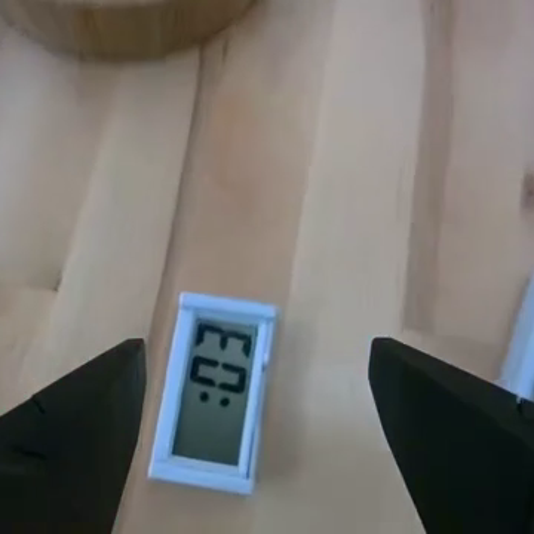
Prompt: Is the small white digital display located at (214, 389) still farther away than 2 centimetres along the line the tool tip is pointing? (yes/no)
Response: yes

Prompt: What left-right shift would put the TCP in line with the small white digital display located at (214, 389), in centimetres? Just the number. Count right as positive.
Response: -1

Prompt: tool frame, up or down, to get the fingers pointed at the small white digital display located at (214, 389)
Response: down

